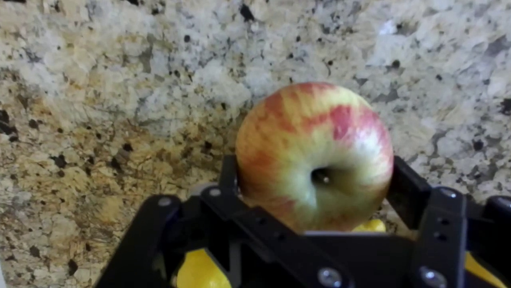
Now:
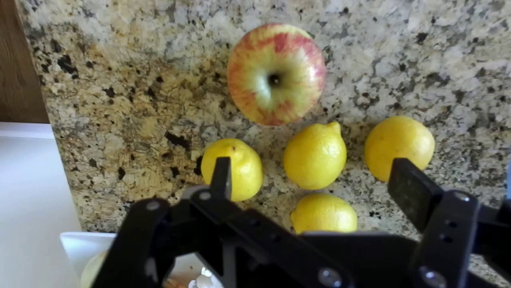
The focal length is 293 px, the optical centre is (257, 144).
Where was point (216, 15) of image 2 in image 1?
[208, 64]
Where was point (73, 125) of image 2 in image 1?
[9, 201]
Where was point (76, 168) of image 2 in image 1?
[12, 257]
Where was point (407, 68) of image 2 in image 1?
[485, 147]
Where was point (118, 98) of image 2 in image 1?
[71, 169]
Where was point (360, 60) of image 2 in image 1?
[415, 133]
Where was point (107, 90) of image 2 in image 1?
[56, 158]
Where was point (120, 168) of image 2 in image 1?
[71, 260]
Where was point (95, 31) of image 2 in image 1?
[41, 81]
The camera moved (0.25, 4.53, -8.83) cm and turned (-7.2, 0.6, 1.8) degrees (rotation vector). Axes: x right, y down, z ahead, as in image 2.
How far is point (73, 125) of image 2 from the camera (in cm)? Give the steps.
Same point in image 1: (9, 201)
Lens distortion: small
Without the rotation = (9, 201) rotated by (7.2, -0.6, -1.8) degrees = (10, 172)
Shift in x = 10 - 73 = -63 px
Pixels from centre = 10 - 257 = -247 px
Depth = (focal length × move right - pixels from centre × move ahead) / shift = (293 × 0.25 - (-247) × (-8.83)) / (-63) = (73.25 - 2181.01) / (-63) = -2107.76 / (-63) = 33.5 cm
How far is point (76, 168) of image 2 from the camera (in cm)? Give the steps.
Same point in image 1: (12, 257)
Lens distortion: small
Without the rotation = (12, 257) rotated by (7.2, -0.6, -1.8) degrees = (20, 225)
Shift in y = 225 - 168 = 57 px
Pixels from centre = 225 - 144 = 81 px
Depth = (focal length × move down - pixels from centre × move ahead) / shift = (293 × 4.53 - 81 × (-8.83)) / 57 = (1327.29 - (-715.23)) / 57 = 2042.52 / 57 = 35.8 cm
